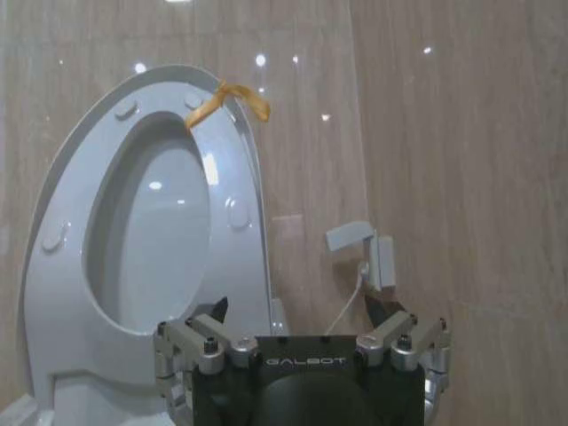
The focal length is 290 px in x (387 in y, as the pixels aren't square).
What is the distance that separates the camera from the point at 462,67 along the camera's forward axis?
37.7 cm

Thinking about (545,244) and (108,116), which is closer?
(545,244)

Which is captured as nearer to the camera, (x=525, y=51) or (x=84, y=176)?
(x=525, y=51)

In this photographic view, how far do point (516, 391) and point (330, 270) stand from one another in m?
0.466

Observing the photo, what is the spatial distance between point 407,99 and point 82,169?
594mm

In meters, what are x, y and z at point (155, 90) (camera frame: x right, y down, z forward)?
(-0.259, -0.187, 0.569)

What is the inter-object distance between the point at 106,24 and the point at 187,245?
27.27 inches

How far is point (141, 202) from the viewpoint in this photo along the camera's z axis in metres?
0.538

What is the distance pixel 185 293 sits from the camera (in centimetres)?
49.4

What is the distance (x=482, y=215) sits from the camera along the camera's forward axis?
362mm

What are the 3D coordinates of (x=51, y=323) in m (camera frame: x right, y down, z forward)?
(-0.351, 0.121, 0.426)

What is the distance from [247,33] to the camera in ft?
2.861

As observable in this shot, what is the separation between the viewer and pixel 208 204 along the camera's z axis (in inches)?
20.90

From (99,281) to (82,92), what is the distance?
22.65 inches

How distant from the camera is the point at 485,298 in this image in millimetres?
362

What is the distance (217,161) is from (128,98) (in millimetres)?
221

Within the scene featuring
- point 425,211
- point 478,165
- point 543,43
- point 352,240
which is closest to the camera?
point 543,43

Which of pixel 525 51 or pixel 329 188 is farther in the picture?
pixel 329 188

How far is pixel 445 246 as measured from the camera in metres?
0.436

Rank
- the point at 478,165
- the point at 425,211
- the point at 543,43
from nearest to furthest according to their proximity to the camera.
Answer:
1. the point at 543,43
2. the point at 478,165
3. the point at 425,211

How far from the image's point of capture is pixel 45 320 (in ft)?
1.397

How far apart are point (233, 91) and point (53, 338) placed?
0.422 m

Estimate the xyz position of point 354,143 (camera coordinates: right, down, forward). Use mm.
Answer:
(190, -152, 799)
